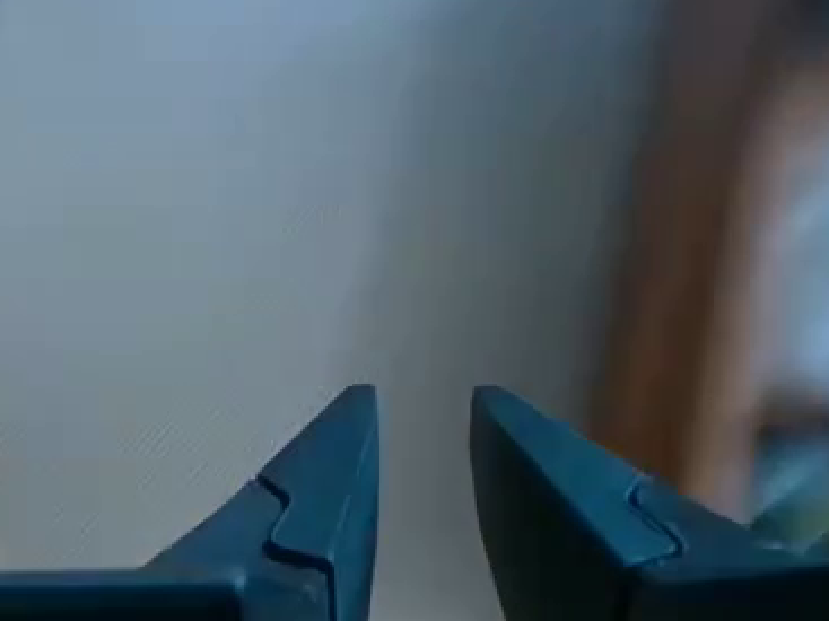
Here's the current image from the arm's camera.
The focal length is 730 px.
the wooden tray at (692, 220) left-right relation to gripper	Right.
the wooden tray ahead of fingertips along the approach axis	77 mm.
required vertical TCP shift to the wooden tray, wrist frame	Up 9 mm.
